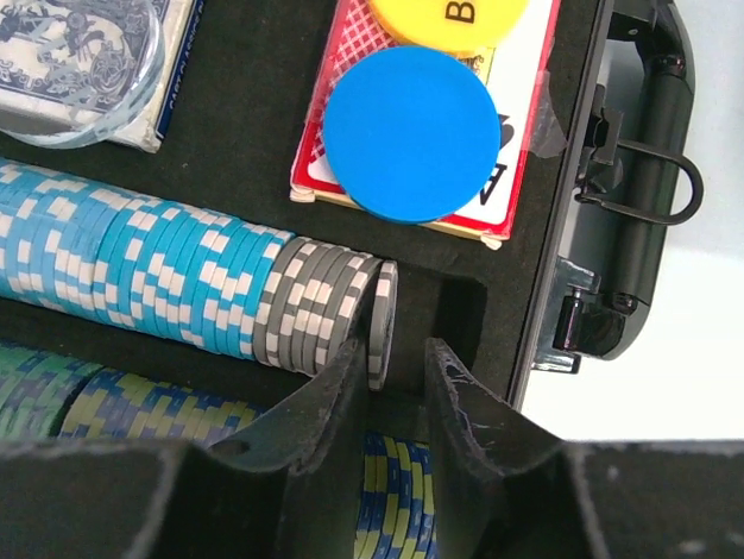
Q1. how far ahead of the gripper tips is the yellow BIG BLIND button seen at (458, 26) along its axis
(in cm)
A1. 7 cm.

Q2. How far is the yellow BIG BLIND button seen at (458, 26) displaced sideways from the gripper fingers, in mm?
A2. Right 19 mm.

